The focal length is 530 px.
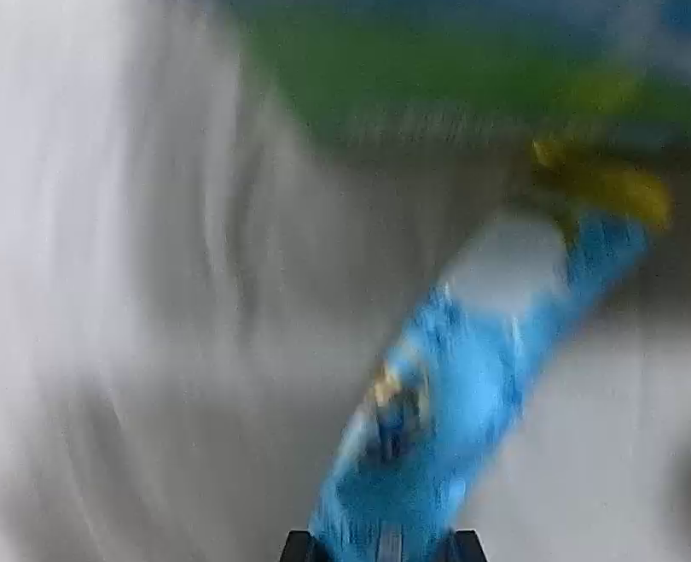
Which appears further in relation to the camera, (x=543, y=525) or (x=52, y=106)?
(x=52, y=106)

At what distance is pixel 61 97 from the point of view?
0.377 feet

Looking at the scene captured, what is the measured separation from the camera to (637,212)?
99mm

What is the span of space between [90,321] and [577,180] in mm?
110

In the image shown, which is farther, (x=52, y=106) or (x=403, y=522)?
(x=52, y=106)

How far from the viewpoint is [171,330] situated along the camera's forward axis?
0.348 feet

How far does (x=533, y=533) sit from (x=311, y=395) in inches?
2.16

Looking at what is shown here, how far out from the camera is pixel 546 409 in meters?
0.097

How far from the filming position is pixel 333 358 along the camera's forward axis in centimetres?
10.3

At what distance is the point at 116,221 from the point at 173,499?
0.063 m

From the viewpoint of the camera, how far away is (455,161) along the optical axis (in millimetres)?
106

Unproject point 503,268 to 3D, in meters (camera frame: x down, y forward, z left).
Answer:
(-0.003, 0.100, -0.031)

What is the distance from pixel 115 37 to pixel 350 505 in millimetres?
125

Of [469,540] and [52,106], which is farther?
[52,106]

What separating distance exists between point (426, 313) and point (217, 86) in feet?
0.225

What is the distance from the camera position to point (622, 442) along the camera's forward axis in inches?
3.73

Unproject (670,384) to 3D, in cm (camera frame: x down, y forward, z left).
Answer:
(1.9, 9.5, -7.0)

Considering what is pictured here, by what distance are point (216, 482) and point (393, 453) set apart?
0.039 meters

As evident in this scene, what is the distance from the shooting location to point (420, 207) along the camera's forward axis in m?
0.105

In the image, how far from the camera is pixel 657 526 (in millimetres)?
92

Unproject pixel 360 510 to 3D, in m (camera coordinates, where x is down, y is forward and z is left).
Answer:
(0.044, 0.094, -0.003)
